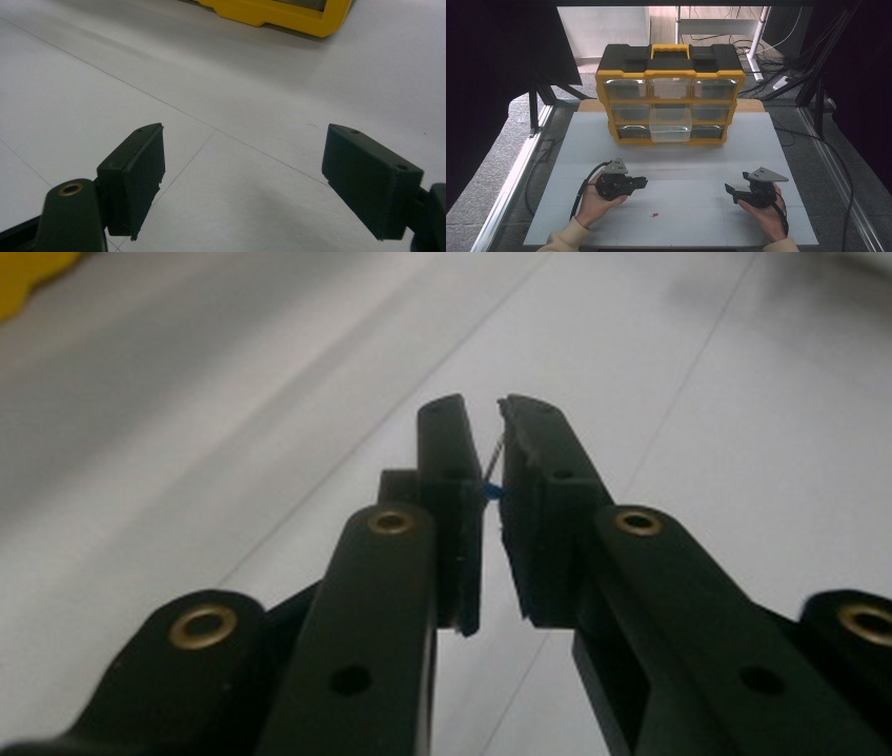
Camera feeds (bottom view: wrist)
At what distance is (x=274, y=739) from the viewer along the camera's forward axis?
0.048m

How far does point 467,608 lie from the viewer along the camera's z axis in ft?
0.299

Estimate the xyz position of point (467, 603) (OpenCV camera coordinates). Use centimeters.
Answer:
(0.4, 1.7, 9.1)

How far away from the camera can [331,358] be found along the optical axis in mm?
219

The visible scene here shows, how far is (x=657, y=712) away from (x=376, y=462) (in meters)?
0.152

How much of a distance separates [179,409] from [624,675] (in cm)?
17.8

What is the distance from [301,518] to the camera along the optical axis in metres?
0.182

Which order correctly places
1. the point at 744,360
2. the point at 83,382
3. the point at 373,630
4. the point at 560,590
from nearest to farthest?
the point at 373,630
the point at 560,590
the point at 83,382
the point at 744,360

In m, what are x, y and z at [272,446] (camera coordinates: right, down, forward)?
(-0.062, -0.021, 0.193)

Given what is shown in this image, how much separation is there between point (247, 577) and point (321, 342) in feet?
0.346

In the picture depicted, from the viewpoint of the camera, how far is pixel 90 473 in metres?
0.175

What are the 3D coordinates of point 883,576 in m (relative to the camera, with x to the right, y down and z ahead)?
(0.179, 0.029, 0.219)

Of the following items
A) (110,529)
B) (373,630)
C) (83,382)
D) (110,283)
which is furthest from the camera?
(110,283)

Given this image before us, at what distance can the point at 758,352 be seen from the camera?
0.906 feet

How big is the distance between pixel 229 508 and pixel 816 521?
0.233 m

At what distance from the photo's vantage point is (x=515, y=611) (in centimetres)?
18.1

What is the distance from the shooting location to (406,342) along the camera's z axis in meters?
0.231

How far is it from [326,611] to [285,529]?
12.3 cm

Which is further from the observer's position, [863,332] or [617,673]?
[863,332]

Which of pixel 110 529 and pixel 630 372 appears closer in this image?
pixel 110 529

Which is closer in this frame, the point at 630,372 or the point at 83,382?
the point at 83,382

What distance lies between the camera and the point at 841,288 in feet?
1.060

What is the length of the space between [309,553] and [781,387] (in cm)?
24.2
